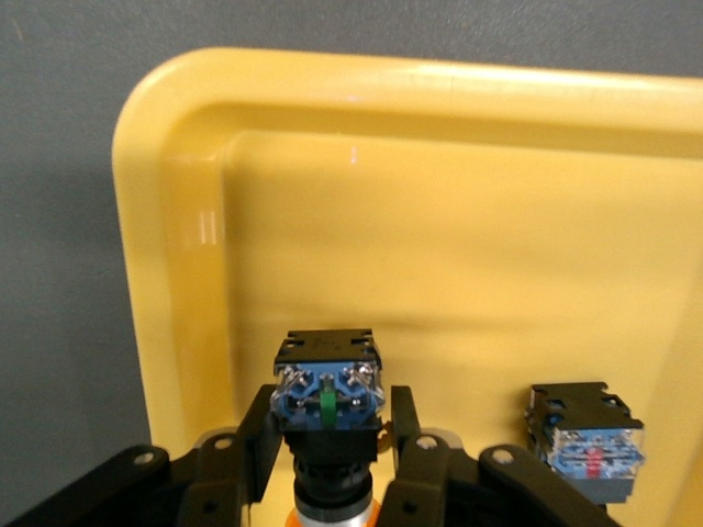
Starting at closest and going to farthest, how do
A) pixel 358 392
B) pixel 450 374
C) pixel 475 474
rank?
pixel 475 474 < pixel 358 392 < pixel 450 374

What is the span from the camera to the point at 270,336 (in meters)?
0.183

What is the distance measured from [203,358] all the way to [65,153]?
0.313 ft

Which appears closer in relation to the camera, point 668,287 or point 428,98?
point 428,98

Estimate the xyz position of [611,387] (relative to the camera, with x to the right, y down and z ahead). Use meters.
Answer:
(0.115, 0.055, 0.188)

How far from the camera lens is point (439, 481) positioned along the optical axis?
9.8 centimetres

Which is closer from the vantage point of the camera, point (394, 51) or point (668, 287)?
point (394, 51)

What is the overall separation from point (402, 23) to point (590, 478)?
18.6 centimetres

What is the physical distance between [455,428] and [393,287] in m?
0.078

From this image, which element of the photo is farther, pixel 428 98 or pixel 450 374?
pixel 450 374

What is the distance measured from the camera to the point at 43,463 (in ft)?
0.706

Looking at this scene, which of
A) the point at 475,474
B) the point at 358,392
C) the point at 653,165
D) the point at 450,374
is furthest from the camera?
the point at 450,374

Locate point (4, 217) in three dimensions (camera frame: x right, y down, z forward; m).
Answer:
(-0.143, -0.019, 0.172)

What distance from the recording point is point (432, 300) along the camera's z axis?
176mm

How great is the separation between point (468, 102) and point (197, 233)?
0.100 metres

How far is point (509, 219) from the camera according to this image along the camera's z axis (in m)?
0.163

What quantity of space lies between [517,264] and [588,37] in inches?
3.26

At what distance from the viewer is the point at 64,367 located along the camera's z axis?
0.195 m

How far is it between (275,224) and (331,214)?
0.073ft

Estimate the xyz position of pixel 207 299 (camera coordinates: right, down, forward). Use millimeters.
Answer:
(-57, 13, 163)

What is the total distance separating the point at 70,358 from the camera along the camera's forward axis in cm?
19.4

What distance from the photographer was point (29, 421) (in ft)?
0.677

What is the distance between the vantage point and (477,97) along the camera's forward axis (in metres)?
0.124
